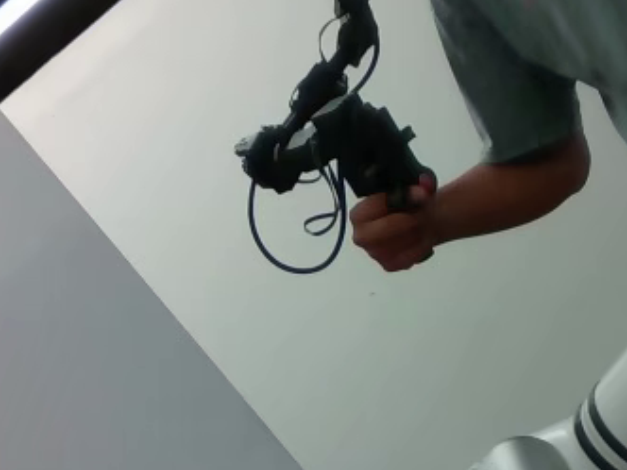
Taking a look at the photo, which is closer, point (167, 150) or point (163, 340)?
point (163, 340)

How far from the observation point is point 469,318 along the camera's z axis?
2.57 meters

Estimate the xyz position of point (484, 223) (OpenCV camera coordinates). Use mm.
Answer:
(185, -12, 1246)

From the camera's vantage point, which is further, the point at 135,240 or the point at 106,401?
the point at 135,240

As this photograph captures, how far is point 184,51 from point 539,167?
1928 millimetres

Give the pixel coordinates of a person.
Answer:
(514,16)

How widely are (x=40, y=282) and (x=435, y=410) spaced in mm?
1742

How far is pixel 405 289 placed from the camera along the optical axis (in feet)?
8.60

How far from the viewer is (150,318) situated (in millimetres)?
842

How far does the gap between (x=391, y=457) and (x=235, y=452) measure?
1.71m

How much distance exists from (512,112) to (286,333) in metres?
1.44

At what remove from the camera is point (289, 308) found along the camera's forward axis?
2.64 meters

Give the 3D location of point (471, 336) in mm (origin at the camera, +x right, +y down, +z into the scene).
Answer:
(352, 228, 2554)

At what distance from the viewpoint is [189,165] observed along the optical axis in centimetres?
287.2

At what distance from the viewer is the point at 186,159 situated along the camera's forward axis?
288.2 cm

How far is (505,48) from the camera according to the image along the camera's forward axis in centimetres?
124.1

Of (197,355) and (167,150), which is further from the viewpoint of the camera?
(167,150)

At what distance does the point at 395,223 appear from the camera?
1156 mm
